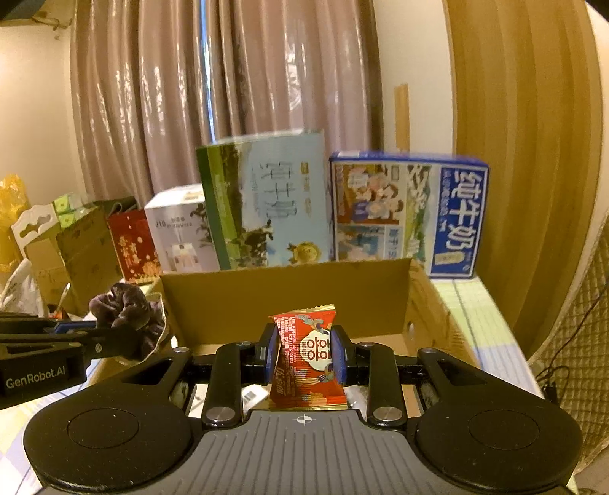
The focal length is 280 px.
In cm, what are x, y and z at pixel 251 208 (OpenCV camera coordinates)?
(-8.5, -9.0, 45.6)

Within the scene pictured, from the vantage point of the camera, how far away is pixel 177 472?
3.8cm

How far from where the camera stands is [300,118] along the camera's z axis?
1.187 m

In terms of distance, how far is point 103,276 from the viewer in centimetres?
111.9

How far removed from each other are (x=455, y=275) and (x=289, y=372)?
0.477 m

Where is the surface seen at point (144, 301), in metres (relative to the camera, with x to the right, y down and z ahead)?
(-0.107, 0.025, 0.170)

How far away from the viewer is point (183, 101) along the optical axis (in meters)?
1.175

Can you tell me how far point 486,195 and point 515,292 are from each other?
0.388m

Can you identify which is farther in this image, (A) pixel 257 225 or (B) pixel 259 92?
(B) pixel 259 92

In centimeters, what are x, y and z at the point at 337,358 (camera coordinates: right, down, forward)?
(1.4, 3.9, 11.3)

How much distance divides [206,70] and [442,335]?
144.8 cm

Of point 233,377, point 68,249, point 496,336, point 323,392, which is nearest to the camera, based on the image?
point 233,377

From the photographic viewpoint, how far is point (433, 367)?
0.076 meters

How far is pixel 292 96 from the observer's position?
1143 mm

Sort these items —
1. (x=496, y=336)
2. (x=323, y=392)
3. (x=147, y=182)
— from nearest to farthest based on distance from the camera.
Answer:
(x=323, y=392)
(x=496, y=336)
(x=147, y=182)

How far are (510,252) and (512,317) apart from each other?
0.232 meters

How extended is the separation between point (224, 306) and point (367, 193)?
292 mm

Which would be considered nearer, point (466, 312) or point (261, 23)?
point (466, 312)

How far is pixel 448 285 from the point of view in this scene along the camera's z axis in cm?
48.7

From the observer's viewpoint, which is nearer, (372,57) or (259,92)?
(372,57)

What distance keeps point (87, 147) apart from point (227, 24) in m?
1.173

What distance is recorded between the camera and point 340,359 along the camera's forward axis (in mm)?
107

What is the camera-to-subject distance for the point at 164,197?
1.619 ft
